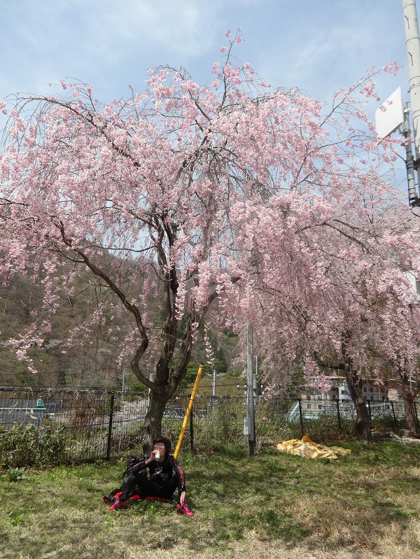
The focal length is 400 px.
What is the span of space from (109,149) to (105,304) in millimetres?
3636

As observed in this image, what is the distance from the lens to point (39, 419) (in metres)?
7.78

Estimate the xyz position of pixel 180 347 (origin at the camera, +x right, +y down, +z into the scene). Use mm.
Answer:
(-540, 1257, 7324)

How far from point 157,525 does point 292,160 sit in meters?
5.50

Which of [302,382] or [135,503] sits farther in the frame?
[302,382]

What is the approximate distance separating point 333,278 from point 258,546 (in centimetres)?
443

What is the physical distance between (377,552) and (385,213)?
8.43 meters

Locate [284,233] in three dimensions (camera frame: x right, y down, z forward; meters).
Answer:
(1.04, -0.64, 5.54)

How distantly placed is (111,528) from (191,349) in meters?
3.15

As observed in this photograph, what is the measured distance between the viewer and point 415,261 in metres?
6.70

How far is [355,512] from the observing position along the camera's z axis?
4.90 meters

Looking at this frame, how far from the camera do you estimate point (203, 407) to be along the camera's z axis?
387 inches

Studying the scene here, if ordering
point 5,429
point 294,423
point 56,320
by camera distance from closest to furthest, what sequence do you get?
point 5,429
point 294,423
point 56,320

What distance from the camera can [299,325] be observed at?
22.4ft

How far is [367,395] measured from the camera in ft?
82.4

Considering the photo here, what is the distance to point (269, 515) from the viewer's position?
186 inches

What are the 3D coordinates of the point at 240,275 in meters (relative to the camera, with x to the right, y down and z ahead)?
(0.44, -0.06, 5.72)

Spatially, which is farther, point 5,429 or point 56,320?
point 56,320

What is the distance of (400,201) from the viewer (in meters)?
10.3

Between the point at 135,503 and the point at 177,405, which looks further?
the point at 177,405

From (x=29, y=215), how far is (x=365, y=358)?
889cm

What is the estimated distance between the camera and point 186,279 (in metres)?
6.03

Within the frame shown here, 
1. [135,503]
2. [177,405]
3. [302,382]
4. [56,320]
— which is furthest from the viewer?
[56,320]
